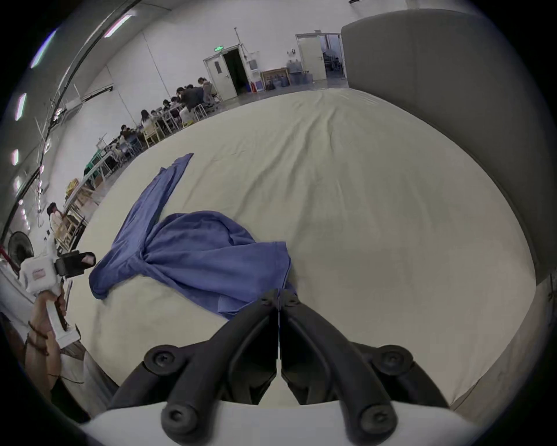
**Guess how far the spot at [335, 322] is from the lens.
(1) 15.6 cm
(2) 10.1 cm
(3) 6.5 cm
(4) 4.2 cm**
(1)

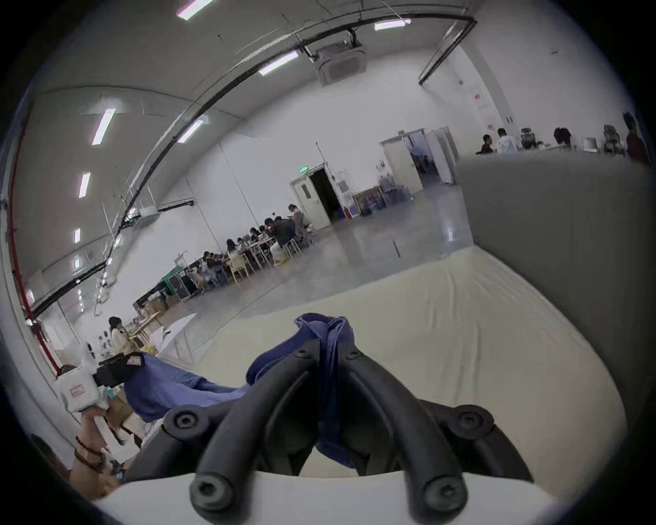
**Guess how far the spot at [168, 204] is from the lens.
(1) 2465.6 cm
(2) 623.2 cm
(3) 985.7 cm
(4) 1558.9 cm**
(2)

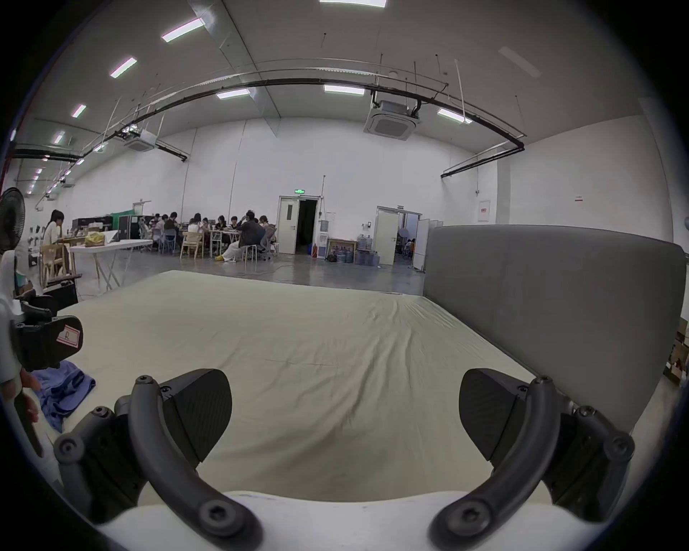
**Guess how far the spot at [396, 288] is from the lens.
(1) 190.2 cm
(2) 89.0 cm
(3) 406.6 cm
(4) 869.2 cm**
(3)

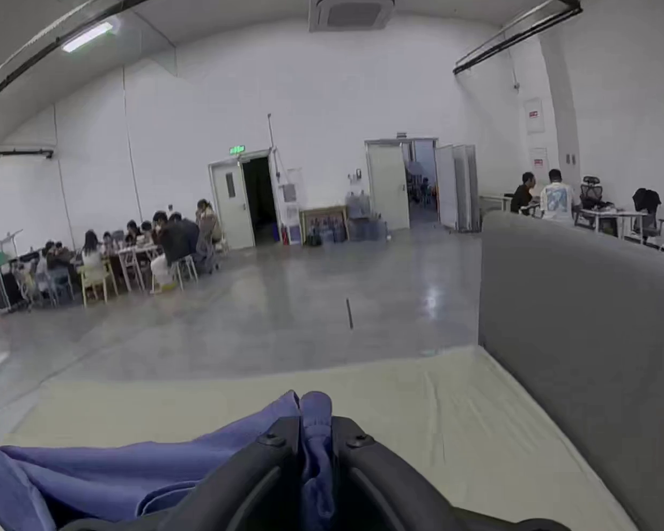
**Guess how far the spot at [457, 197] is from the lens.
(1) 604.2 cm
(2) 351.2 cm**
(1)

